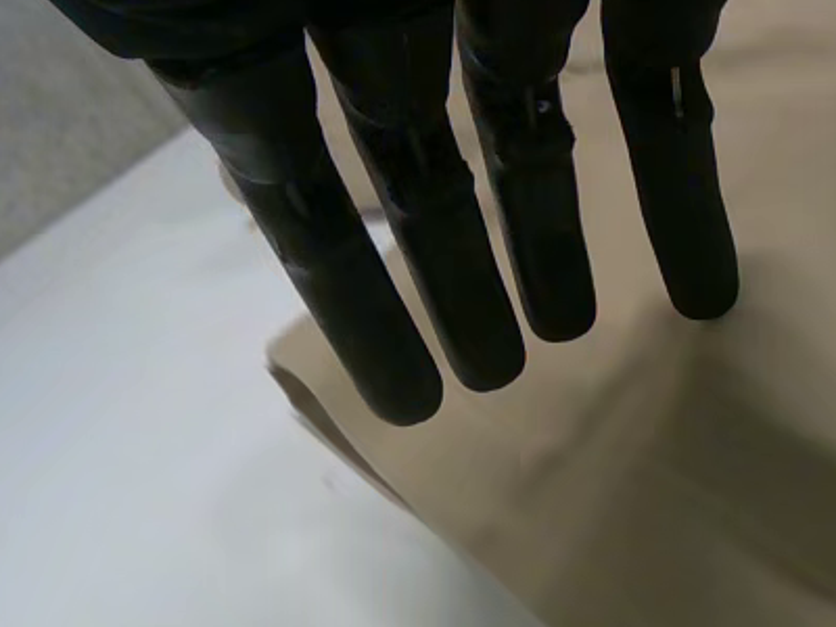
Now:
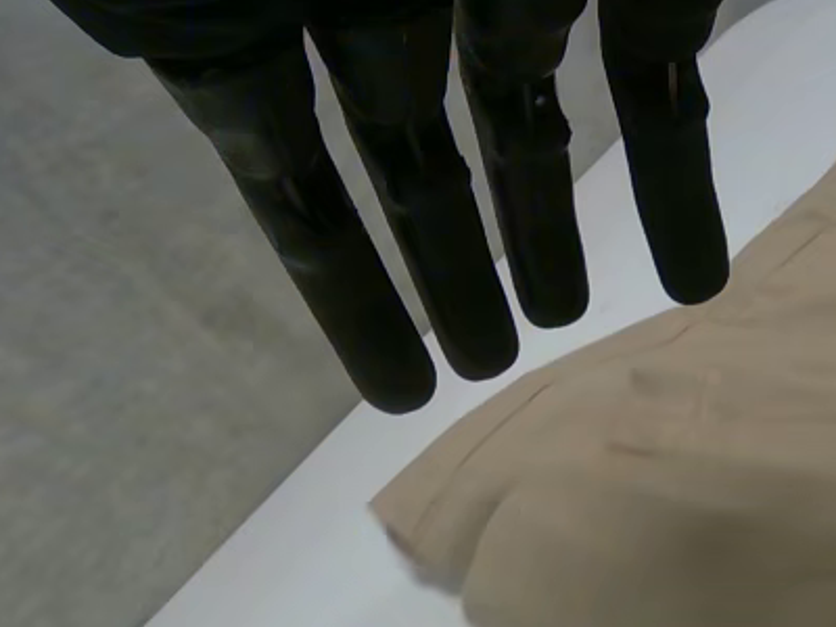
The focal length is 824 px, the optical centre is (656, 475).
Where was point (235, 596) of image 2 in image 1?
[87, 245]
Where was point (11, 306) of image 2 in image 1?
out of view
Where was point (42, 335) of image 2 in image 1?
out of view
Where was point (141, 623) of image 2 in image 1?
out of view
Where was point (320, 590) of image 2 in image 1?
[171, 239]
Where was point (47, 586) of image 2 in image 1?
out of view
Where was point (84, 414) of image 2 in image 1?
out of view
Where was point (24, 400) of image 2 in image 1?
out of view
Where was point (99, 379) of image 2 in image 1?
out of view
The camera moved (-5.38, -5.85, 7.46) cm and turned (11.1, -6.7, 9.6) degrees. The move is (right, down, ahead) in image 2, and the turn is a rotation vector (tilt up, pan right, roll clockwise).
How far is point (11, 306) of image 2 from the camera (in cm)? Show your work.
Same point in image 1: out of view, so can't triangulate
Depth by eye: about 50.9 cm
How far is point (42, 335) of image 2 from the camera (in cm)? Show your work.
Same point in image 1: out of view, so can't triangulate
Depth by eye: about 52.0 cm
